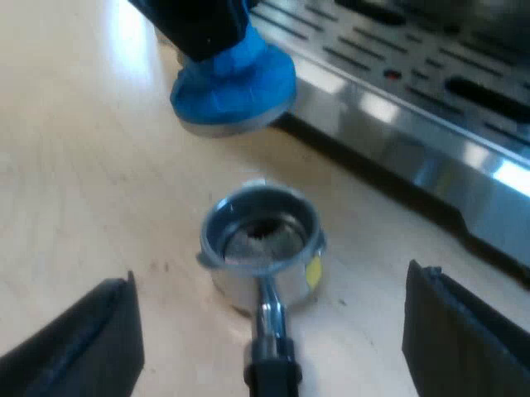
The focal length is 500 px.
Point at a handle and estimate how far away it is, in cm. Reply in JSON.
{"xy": [277, 376], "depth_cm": 21.4}
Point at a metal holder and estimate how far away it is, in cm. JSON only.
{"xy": [262, 287], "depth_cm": 23.2}
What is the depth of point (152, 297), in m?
0.27
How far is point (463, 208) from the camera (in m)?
0.27
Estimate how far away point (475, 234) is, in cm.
26.9
